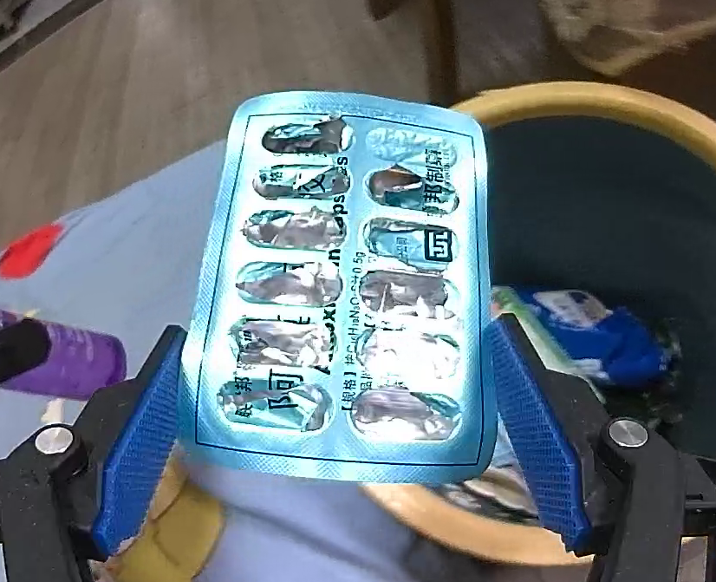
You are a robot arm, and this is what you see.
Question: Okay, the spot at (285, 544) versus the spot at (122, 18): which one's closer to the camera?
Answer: Depth-wise, of the spot at (285, 544) and the spot at (122, 18), the nearer is the spot at (285, 544).

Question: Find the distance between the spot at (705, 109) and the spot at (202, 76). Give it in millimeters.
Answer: The spot at (705, 109) and the spot at (202, 76) sit about 857 mm from each other.

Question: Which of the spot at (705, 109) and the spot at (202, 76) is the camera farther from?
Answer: Of the spot at (705, 109) and the spot at (202, 76), the one sitting further away is the spot at (202, 76).

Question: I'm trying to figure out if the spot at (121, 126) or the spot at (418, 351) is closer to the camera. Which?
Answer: Of the spot at (418, 351) and the spot at (121, 126), the one nearer the lens is the spot at (418, 351).

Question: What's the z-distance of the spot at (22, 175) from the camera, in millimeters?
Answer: The camera is separated from the spot at (22, 175) by 1004 mm.

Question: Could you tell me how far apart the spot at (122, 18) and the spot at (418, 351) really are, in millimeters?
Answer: The distance from the spot at (122, 18) to the spot at (418, 351) is 1548 mm.

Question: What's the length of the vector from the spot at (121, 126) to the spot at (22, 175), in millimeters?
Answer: The Euclidean distance from the spot at (121, 126) to the spot at (22, 175) measures 301 mm.

